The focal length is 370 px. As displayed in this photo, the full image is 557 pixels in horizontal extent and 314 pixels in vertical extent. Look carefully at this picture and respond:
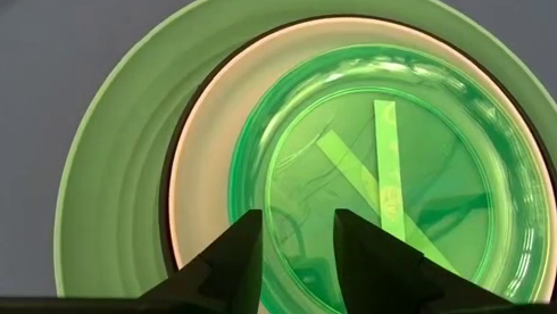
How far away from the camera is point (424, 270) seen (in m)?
0.070

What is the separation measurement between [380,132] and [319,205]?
5.3 cm

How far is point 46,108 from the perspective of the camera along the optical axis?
202 mm

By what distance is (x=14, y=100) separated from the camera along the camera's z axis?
20.1 centimetres

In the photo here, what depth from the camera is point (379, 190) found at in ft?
0.638

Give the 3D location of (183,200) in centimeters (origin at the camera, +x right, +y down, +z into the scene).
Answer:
(-4.4, 2.0, 16.8)

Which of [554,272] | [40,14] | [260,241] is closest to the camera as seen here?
[260,241]

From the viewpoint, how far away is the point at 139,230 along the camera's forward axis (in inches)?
7.02

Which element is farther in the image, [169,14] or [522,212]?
[169,14]

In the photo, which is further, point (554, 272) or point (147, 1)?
point (147, 1)

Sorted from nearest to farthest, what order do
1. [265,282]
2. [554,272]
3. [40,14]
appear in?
[265,282], [554,272], [40,14]

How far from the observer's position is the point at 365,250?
80 millimetres

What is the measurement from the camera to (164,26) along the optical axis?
0.601 feet

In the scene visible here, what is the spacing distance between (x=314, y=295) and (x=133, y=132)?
0.119 metres

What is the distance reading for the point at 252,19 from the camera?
7.86 inches

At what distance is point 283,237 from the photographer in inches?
6.95

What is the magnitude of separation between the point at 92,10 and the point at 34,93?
0.062 meters

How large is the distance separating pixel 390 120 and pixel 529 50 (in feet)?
0.457

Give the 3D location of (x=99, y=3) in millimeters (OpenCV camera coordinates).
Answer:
(-111, -95, 222)

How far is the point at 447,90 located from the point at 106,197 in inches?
7.39

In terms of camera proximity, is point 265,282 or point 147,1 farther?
point 147,1

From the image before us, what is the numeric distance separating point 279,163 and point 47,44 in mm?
156

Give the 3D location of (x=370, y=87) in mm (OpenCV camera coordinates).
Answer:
(49, -38, 201)
